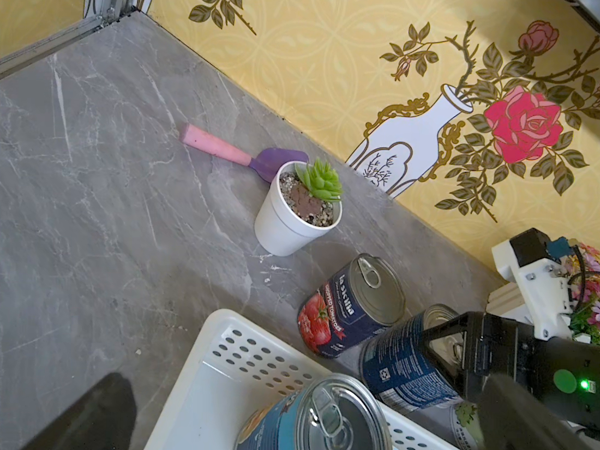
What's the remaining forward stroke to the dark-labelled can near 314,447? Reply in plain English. The approach depth from the fingertips to the dark-labelled can near 314,447 is about 3.4 in.
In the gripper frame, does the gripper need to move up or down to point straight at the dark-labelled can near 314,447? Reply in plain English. To aim directly at the dark-labelled can near 314,447, the end effector must shift, in its own frame, down.
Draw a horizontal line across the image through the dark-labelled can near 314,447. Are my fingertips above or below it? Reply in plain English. In the image, the fingertips are above the dark-labelled can near 314,447.
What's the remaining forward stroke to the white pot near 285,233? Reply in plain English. The approach depth from the fingertips to the white pot near 285,233 is about 11.7 in.
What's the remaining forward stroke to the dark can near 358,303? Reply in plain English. The approach depth from the fingertips to the dark can near 358,303 is about 8.1 in.
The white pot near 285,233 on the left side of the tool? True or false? true
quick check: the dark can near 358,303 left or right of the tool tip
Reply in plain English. Relative to the gripper, the dark can near 358,303 is on the right.
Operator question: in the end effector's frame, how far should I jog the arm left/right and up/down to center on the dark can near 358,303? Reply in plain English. To center the dark can near 358,303 on the tool axis, the gripper moves 2.2 in right and 6.5 in down.
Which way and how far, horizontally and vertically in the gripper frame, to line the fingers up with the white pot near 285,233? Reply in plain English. The sideways and vertical offset from the gripper's axis to the white pot near 285,233 is 0.7 in left and 5.9 in down.
